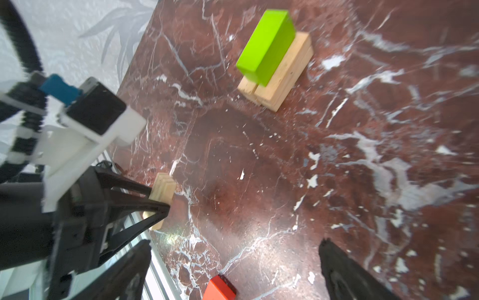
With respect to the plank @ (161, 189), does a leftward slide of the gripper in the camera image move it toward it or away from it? Toward it
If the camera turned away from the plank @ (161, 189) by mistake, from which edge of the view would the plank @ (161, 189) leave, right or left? Left
